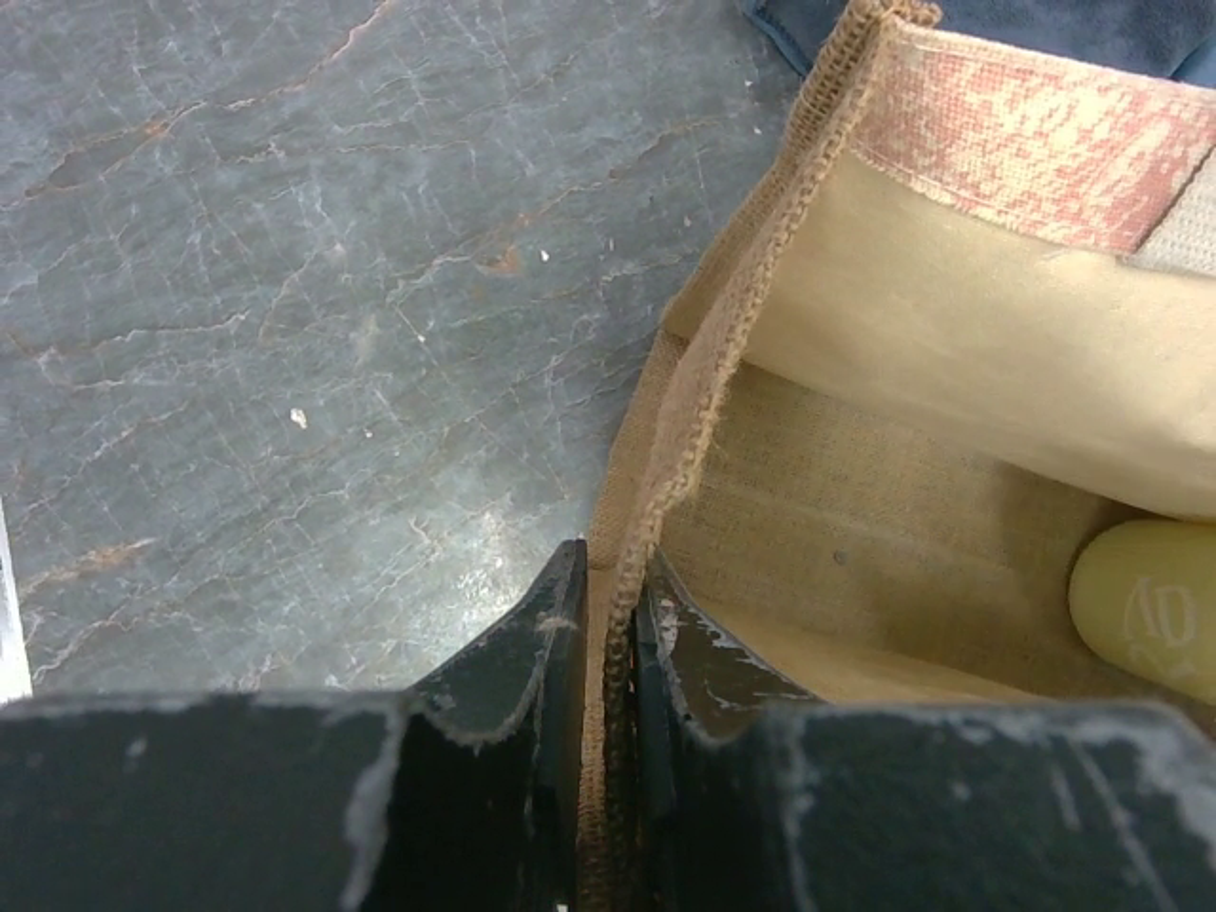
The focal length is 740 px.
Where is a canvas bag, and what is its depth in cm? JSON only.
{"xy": [969, 251], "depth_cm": 14.9}
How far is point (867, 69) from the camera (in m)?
0.110
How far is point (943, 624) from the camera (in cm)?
36.8
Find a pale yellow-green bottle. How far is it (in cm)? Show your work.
Position in the image: (1142, 589)
Opposite edges: (1142, 521), (1142, 675)
Apparent span = 675 - 521 = 154 px
True span ≈ 6.9 cm
Depth = focal length · true span / apparent span = 740 · 6.9 / 154 = 33.2 cm
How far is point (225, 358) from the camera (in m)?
0.360
